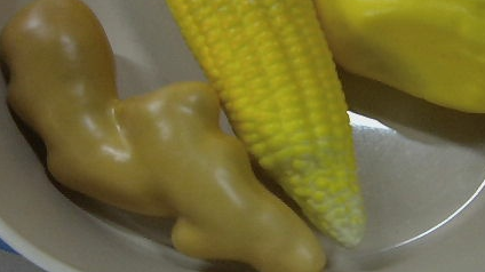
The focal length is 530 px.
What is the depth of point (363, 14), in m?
0.174
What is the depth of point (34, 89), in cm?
17.5
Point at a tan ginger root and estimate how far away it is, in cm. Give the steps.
Position in the image: (153, 152)
Opposite edges: (0, 46), (324, 258)
Apparent size = √((324 - 0)² + (258 - 46)²) = 387 px
True size ≈ 13.0 cm
Depth = focal length × true size / apparent size = 530 × 13.0 / 387 = 17.8 cm
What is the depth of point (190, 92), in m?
0.166
